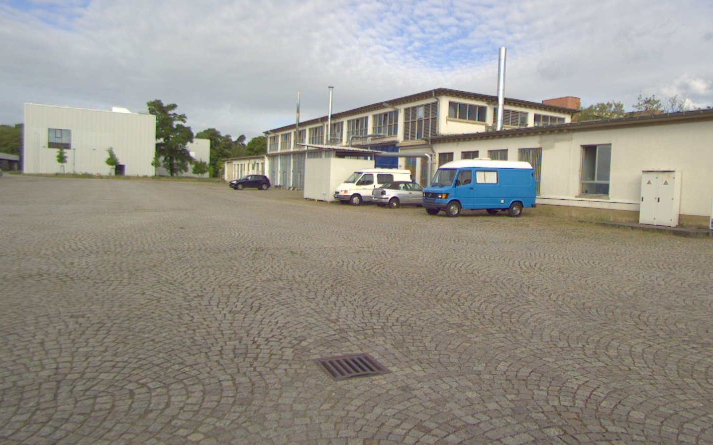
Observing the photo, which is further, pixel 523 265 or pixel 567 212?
pixel 567 212

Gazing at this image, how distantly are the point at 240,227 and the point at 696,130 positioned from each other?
16.4 m

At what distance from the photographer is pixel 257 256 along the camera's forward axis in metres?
8.99

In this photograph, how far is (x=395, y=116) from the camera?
37.2m

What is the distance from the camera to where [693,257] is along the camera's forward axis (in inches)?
421

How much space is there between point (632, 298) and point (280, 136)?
5897 centimetres

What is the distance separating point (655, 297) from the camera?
6.93 meters

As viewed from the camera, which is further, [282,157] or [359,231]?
[282,157]

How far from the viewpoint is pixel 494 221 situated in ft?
54.8

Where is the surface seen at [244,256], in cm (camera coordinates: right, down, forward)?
(-200, 57, 900)

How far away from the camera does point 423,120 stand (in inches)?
1344

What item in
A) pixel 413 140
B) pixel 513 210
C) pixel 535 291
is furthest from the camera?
pixel 413 140

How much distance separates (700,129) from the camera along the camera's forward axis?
1726cm

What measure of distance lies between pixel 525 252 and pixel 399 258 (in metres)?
3.05

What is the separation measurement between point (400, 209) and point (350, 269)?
12.9 m

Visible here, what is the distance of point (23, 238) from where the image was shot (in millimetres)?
9604

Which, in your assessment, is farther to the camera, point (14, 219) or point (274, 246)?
point (14, 219)

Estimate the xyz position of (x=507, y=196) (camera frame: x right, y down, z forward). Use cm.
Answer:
(676, -109, 2179)

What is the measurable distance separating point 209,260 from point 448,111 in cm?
2748

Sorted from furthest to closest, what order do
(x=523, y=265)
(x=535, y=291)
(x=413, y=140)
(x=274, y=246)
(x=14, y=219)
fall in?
1. (x=413, y=140)
2. (x=14, y=219)
3. (x=274, y=246)
4. (x=523, y=265)
5. (x=535, y=291)

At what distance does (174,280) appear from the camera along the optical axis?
22.9 feet

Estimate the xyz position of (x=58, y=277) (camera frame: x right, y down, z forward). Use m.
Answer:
(-4.04, 0.71, 6.95)

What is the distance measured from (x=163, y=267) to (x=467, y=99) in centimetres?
2891
